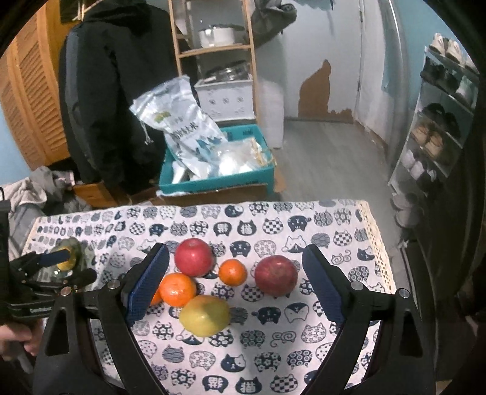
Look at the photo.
### Let me know whether the orange at pixel <233, 275> exceeds 3 cm in width.
Yes.

### I need to know which is nearer the camera, the teal crate at pixel <264, 176> or the red apple at pixel <275, 273>.
The red apple.

### Please tell me the depth of the orange at pixel <233, 275> as seen from the camera.
29.3 cm.

